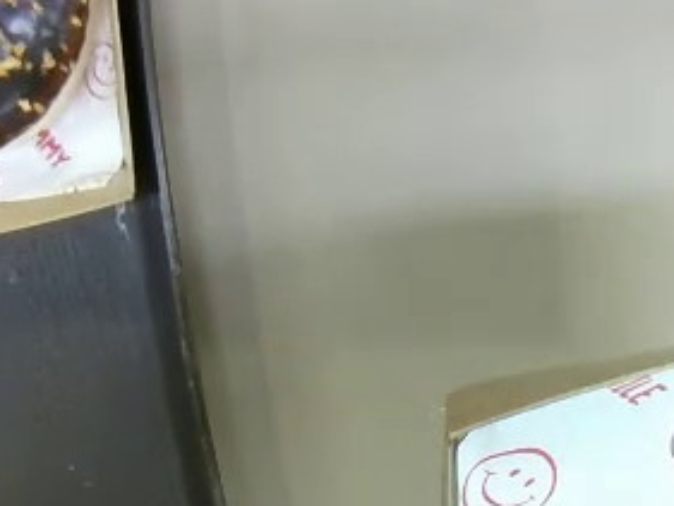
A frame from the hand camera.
- Tell me whether the spot at <351, 233> is closer to the camera than the spot at <464, 430>. Answer yes or no.
- no
- How far are the spot at <34, 245> and the spot at <473, 456> from each other?
- about 0.194 meters
- Along the viewing direction, how far away is the spot at <473, 456>?
- about 0.142 meters
